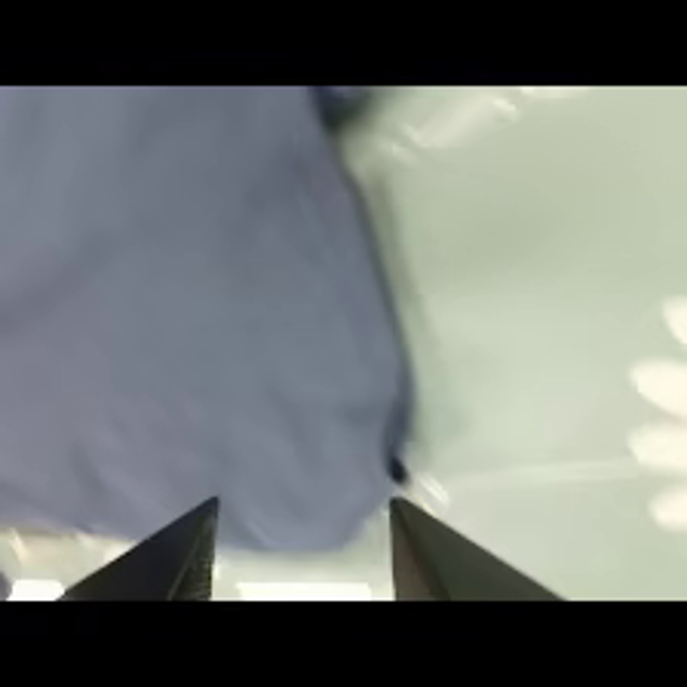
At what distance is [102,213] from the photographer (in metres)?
0.312

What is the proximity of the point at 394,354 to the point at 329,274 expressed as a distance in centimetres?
3.7

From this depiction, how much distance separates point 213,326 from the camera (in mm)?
296

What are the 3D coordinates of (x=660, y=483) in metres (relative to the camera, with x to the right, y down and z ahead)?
(0.108, 0.030, 0.210)

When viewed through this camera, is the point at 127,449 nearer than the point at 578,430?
No

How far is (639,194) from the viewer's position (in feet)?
0.612

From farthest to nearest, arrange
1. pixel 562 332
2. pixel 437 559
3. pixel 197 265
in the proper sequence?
pixel 197 265, pixel 562 332, pixel 437 559

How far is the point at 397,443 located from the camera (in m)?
0.262

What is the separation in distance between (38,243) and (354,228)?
18.2cm

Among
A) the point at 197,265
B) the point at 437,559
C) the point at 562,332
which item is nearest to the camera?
the point at 437,559

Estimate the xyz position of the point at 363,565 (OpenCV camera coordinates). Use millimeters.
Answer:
(27, 77, 295)

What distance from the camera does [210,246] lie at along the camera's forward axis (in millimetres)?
282

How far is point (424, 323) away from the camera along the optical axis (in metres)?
0.237

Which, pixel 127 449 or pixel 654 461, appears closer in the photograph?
pixel 654 461

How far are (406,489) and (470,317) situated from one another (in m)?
0.075

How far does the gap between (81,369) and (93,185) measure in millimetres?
99

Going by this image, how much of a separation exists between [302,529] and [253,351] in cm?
8.3

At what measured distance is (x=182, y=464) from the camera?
34.3 centimetres

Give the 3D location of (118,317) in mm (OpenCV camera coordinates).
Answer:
(-85, -30, 331)

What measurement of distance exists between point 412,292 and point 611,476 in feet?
0.281

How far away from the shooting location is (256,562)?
1.101ft

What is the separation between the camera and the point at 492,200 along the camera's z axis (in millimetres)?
210
